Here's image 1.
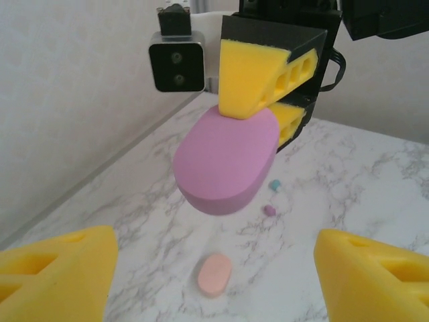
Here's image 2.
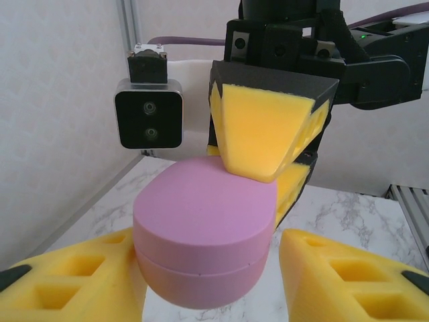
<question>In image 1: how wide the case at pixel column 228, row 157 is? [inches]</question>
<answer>about 1.6 inches</answer>
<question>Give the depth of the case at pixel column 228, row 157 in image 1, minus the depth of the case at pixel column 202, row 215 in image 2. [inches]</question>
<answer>1.8 inches</answer>
